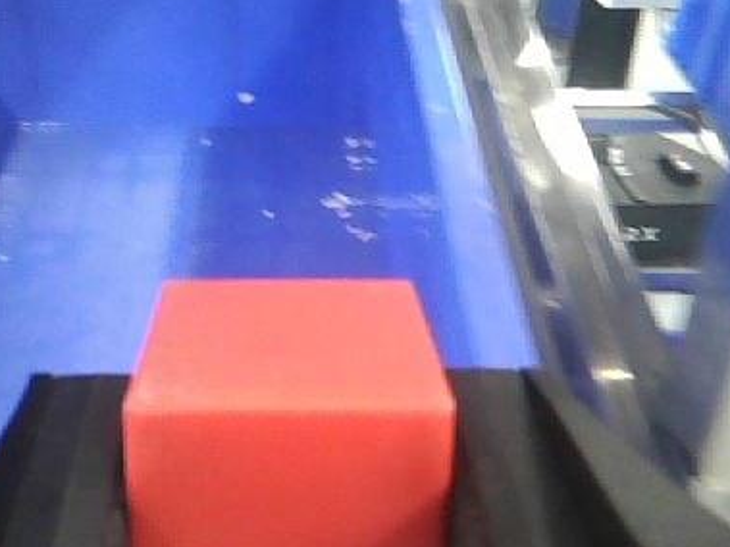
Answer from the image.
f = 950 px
Check whether the distance from the camera to the red block at pixel column 289, row 422 is below 58 mm. Write 1 for yes and 0 for no.
0

Range to the surface at column 112, row 388? (in mm)
106

I want to know how far the surface at column 81, row 66 is from the camera. (in mm)
630

